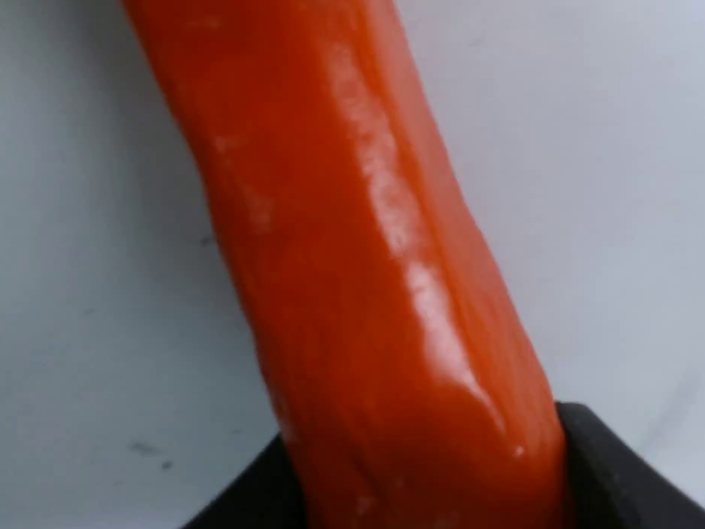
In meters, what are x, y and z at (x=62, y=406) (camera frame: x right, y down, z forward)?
(-0.055, 0.027, 0.136)

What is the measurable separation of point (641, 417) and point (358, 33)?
0.389ft

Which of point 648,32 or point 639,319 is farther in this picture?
point 639,319

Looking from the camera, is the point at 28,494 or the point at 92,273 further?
the point at 28,494

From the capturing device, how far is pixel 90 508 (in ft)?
0.487

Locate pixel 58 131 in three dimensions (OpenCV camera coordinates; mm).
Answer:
(-45, -21, 111)

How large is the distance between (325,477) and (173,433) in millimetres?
71

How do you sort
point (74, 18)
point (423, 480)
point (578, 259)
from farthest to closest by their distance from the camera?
1. point (578, 259)
2. point (74, 18)
3. point (423, 480)

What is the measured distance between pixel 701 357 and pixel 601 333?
2.7cm

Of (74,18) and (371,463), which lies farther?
(74,18)

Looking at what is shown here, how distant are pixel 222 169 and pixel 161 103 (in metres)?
0.039

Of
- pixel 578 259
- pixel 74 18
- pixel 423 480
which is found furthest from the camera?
pixel 578 259

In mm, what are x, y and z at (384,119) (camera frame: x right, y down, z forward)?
(4, -16, 77)

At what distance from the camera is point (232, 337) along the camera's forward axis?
132 millimetres

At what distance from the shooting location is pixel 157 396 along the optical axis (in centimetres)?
13.7

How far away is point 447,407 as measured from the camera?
75mm

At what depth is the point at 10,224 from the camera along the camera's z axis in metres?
0.118

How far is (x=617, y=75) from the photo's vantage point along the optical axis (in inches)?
4.46

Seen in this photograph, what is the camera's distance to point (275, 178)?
0.247 feet

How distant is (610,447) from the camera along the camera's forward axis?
93 millimetres

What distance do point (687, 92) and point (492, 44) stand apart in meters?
0.037

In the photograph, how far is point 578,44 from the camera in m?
0.110

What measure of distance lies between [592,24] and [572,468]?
2.74 inches
